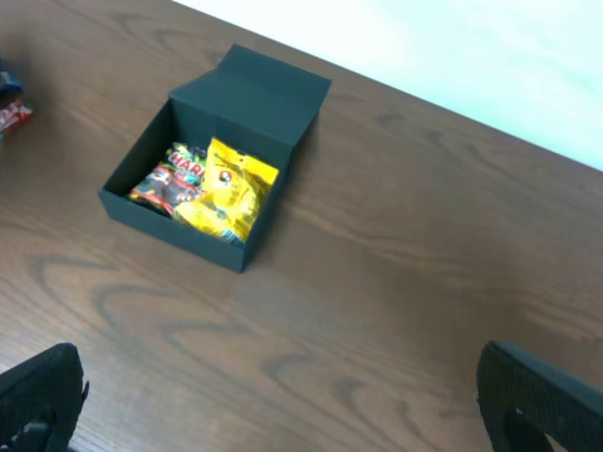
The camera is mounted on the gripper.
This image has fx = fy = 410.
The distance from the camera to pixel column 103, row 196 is 500 mm.
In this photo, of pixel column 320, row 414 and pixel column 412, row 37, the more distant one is pixel column 412, row 37.
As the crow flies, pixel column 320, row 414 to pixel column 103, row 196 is 382 mm.
